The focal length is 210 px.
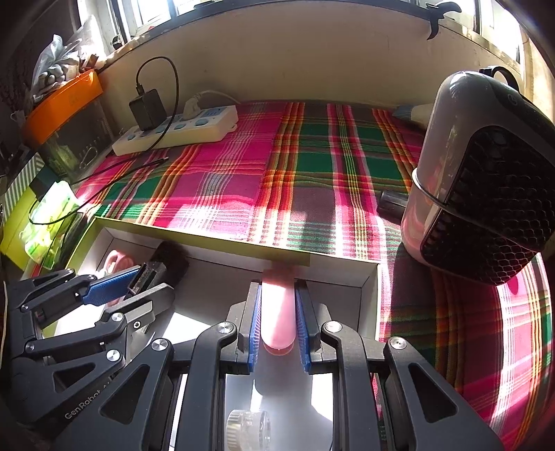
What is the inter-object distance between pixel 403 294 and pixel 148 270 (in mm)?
174

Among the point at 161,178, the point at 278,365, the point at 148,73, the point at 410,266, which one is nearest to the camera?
the point at 278,365

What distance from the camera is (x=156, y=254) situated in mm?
136

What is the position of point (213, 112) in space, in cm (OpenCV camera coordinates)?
(-9.4, -18.1, 27.5)

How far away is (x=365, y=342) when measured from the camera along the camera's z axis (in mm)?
72

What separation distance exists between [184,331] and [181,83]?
1.405 feet

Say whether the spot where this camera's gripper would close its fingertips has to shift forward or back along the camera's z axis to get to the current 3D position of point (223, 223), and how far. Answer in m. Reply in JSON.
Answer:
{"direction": "forward", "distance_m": 0.046}

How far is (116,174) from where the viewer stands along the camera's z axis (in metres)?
0.272

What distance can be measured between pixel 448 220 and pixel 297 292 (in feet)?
0.300

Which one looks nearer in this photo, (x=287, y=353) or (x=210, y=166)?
(x=287, y=353)

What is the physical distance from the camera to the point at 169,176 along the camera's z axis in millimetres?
227

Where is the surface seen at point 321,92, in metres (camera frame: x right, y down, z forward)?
(0.079, -0.242, 0.305)

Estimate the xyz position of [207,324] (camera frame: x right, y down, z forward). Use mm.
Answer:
(-44, 59, 124)

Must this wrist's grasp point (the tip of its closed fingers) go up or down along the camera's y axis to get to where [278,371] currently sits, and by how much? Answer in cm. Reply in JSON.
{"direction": "down", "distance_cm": 4.3}

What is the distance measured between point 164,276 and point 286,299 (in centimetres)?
8.4

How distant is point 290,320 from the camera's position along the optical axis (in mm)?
100

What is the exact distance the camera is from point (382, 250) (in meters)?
0.143

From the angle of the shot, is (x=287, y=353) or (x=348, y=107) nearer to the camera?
(x=287, y=353)

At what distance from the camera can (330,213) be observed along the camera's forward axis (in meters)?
0.167

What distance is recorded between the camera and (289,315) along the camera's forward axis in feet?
0.332

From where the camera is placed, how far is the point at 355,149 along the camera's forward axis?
0.222 metres

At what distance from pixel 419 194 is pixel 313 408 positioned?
135 mm

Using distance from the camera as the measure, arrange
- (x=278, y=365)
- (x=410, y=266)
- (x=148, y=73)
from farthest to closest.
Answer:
(x=148, y=73)
(x=410, y=266)
(x=278, y=365)

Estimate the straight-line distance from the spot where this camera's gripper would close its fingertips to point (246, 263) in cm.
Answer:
2.7

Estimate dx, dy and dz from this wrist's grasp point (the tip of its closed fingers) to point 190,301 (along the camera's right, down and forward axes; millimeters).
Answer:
(-60, 11, 5)

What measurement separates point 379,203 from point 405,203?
0.023 metres

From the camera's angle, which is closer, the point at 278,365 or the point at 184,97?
the point at 278,365
